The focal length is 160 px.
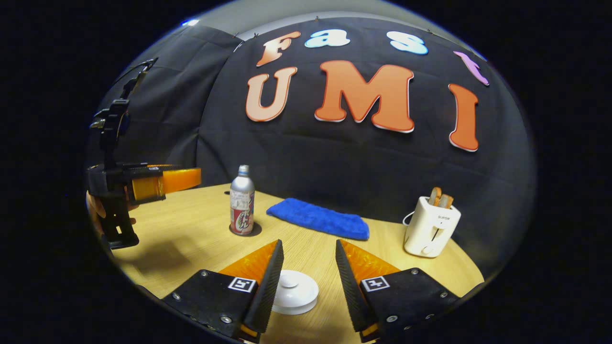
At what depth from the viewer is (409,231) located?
37.0 centimetres

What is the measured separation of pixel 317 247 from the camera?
357 mm

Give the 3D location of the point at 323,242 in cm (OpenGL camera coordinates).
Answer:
(4.3, -20.9, -38.6)

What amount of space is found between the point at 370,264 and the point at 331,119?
0.558m

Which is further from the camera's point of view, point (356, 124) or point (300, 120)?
point (300, 120)

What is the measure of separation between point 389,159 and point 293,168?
385 millimetres

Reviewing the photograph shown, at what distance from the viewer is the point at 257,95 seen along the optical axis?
0.665m

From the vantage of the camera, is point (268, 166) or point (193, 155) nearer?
point (268, 166)

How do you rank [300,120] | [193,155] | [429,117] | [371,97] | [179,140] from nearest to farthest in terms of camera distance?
[429,117] < [371,97] < [300,120] < [179,140] < [193,155]

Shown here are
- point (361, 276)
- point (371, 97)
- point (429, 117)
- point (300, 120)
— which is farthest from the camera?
point (300, 120)

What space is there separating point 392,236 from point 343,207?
0.783 ft

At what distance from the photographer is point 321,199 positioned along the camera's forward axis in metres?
0.626

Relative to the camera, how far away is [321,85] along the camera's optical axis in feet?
1.754

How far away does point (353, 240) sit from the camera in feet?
1.343

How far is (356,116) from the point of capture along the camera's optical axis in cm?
50.0

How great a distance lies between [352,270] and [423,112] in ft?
1.846

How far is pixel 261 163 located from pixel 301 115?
31.3 cm

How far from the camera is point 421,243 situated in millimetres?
276

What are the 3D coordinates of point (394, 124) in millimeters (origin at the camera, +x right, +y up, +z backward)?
(297, 199, -438)

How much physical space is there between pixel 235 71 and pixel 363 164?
102.7cm

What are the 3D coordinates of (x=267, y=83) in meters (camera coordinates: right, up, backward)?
(-0.205, 0.543, -0.635)

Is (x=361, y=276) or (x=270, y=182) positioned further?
(x=270, y=182)

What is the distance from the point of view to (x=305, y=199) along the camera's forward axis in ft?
2.148
